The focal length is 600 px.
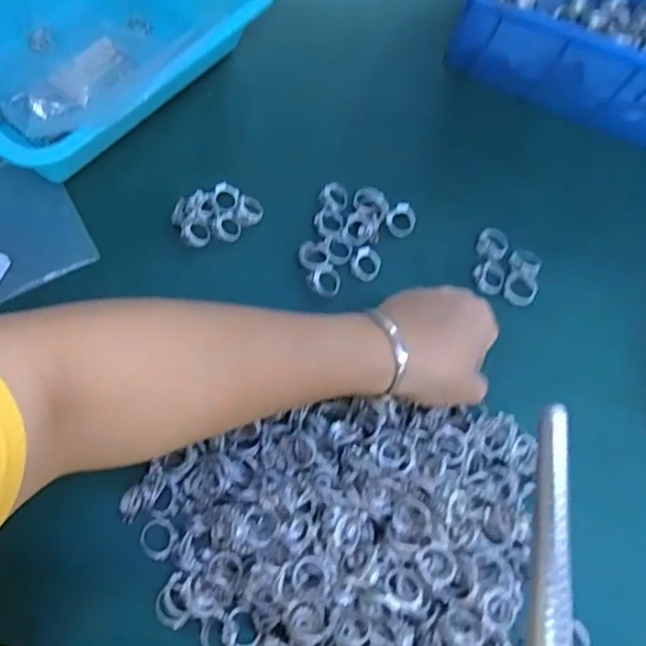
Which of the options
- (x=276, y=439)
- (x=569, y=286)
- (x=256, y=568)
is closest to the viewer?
(x=256, y=568)

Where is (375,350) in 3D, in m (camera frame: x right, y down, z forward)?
(0.026, 0.013, 0.337)

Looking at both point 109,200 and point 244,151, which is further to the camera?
point 244,151

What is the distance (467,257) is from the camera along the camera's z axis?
1.583 ft

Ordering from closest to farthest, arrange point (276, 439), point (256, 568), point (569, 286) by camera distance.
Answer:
point (256, 568)
point (276, 439)
point (569, 286)

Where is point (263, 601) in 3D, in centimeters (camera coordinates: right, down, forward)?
(-3.6, 15.3, 34.7)

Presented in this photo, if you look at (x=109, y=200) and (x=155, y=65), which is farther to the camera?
(x=155, y=65)

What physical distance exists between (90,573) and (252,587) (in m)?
0.096

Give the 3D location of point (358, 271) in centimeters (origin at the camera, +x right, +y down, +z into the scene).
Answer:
(2.3, -4.0, 45.5)

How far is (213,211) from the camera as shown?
44.5 cm

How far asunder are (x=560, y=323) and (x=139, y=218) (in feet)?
1.054

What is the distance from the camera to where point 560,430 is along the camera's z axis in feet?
1.000

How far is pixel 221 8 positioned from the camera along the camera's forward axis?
496 mm

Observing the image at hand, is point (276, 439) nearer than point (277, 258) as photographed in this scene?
Yes

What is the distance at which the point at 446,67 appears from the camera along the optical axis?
1.810ft

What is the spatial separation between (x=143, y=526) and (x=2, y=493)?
17.2 centimetres

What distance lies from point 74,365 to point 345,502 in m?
0.192

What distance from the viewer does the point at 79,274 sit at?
0.411 m

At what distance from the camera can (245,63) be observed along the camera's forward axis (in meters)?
0.516

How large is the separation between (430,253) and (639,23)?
1.056ft

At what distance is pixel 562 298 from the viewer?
18.77 inches

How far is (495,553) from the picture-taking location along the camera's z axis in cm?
38.9

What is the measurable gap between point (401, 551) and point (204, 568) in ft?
0.373
